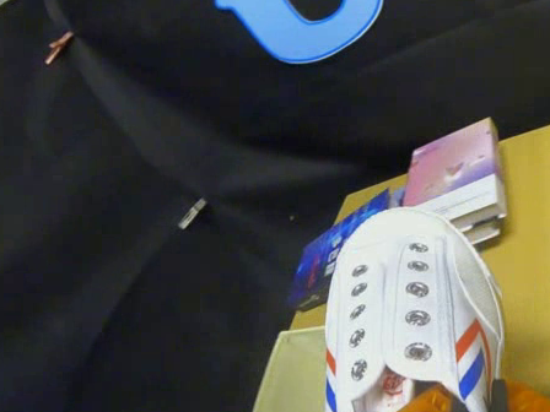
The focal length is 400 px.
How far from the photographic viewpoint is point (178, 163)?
1.12 m

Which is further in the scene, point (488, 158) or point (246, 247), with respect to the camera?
point (246, 247)

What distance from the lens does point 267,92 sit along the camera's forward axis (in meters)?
0.90

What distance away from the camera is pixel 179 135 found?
1.10m

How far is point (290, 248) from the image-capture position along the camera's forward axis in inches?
46.31

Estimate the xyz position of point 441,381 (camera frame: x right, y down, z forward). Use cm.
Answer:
(5.0, 6.9, 11.5)

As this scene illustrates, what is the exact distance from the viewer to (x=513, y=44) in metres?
0.57

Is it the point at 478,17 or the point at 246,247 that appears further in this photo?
the point at 246,247

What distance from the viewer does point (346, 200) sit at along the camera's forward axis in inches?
37.88

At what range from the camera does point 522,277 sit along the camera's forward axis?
0.42 metres

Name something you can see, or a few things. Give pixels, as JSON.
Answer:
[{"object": "white shoe", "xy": [408, 309]}, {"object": "blue packet", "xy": [328, 254]}]

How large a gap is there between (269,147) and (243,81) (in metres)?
0.21

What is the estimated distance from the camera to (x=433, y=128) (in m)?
0.78

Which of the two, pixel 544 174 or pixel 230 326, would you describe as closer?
pixel 544 174

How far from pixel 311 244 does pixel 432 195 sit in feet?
1.06

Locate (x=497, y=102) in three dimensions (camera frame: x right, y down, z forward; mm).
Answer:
(408, -239, 664)

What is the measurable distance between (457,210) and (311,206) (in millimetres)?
663

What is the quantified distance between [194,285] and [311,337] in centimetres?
70.8
